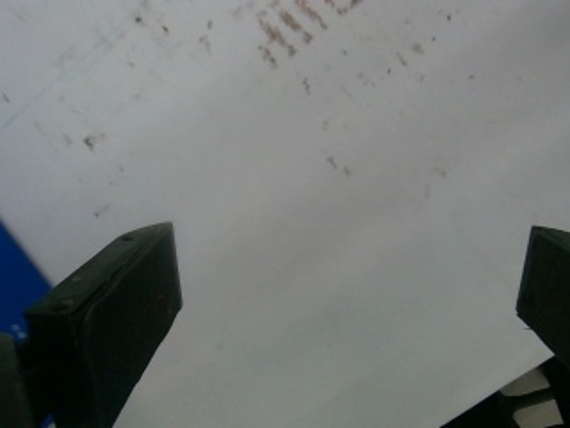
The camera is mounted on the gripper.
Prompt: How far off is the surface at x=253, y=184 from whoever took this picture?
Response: 8.9 inches.

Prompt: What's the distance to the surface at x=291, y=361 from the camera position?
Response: 9.3 inches.

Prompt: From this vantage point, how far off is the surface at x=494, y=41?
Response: 8.2 inches.

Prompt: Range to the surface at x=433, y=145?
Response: 8.5 inches.

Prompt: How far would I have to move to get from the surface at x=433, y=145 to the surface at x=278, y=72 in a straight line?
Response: 3.8 inches.

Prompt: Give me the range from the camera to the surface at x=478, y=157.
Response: 8.5 inches.

